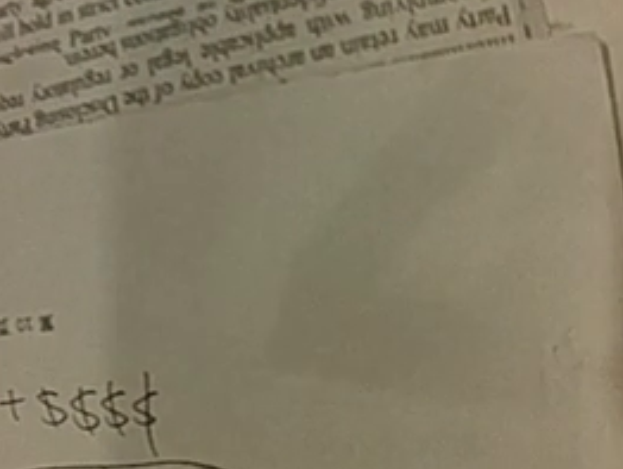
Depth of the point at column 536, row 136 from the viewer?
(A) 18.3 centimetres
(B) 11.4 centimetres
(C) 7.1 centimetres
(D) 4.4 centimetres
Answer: (B) 11.4 centimetres
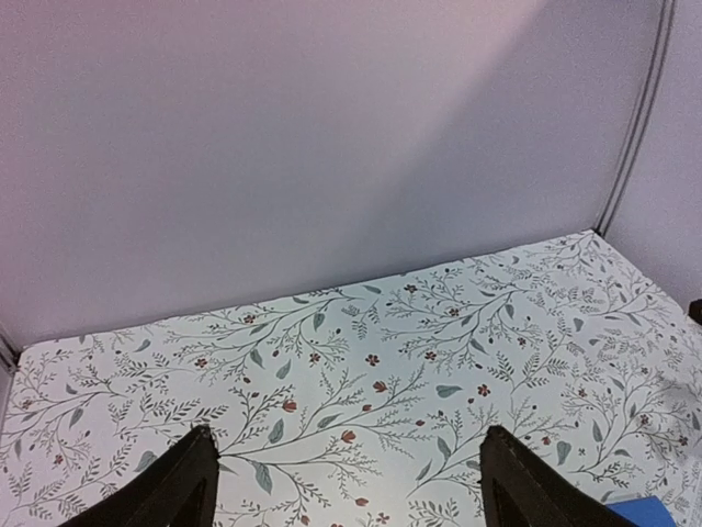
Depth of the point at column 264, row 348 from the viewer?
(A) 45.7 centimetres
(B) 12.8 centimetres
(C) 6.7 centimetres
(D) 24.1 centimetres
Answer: (A) 45.7 centimetres
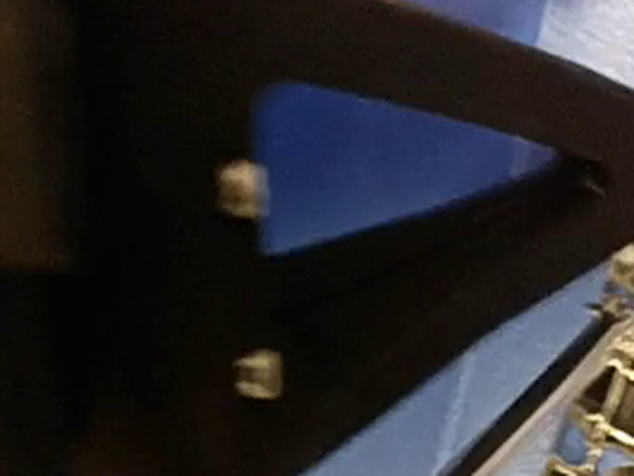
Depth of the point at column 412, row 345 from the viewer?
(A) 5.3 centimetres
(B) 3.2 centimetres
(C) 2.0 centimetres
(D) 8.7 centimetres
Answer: (D) 8.7 centimetres
